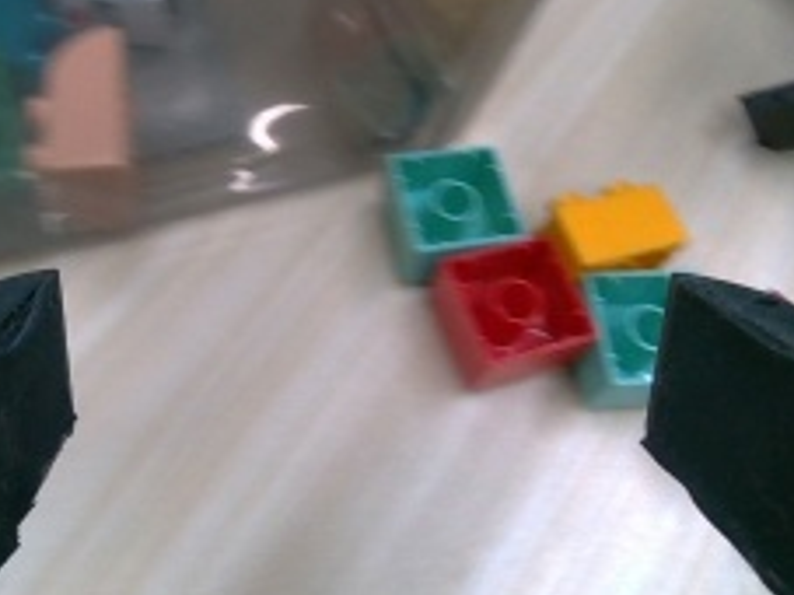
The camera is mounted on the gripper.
### If you faced the camera, which of your ears, right or left, would be nearer to the orange brick seen at (x=617, y=225)?
left

### If I put my fingers on the right side of the orange brick seen at (x=617, y=225), from the camera's view, are they between the orange brick seen at (x=617, y=225) and the teal brick seen at (x=452, y=201)?
no

